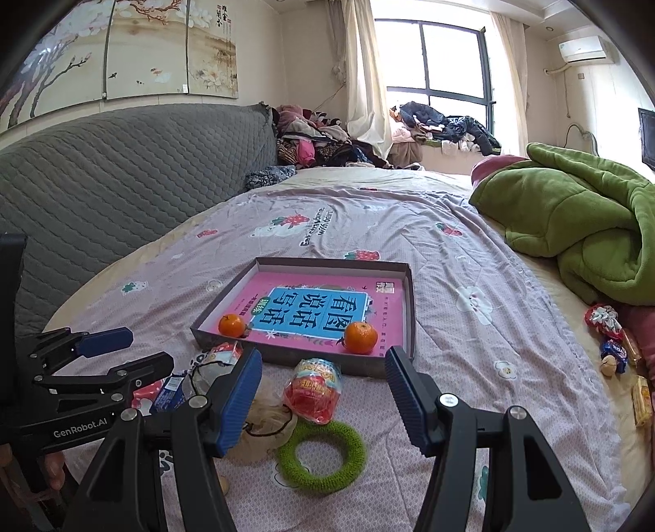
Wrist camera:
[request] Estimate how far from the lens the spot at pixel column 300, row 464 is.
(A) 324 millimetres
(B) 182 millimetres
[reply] B
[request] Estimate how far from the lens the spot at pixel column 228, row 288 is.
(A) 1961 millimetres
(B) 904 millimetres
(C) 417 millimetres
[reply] C
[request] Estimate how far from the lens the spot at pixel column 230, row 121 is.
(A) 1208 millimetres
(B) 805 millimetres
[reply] A
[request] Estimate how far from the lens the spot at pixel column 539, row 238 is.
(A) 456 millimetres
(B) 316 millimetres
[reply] A
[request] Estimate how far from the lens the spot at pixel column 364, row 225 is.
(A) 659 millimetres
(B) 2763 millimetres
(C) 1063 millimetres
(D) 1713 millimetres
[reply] A
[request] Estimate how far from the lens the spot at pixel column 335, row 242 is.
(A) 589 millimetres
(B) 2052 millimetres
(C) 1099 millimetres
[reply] A
